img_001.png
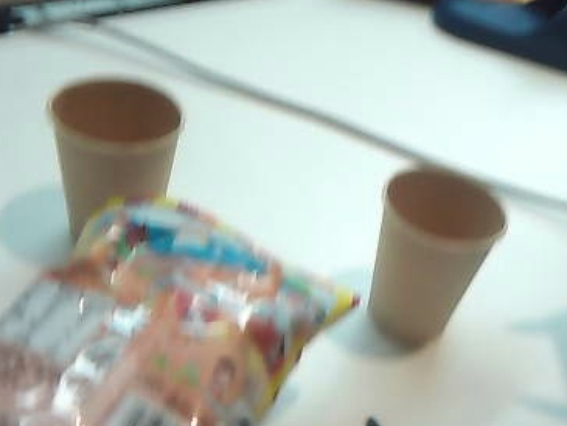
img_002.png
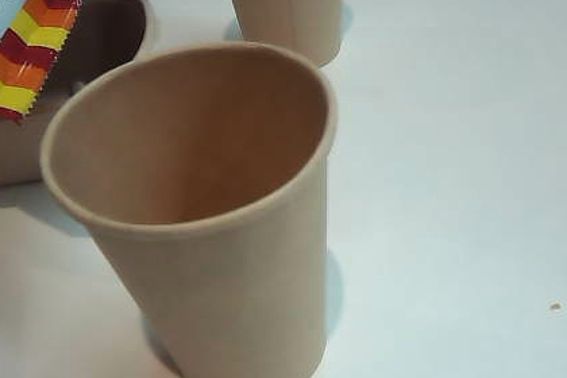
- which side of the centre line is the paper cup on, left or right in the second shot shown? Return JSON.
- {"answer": "left"}
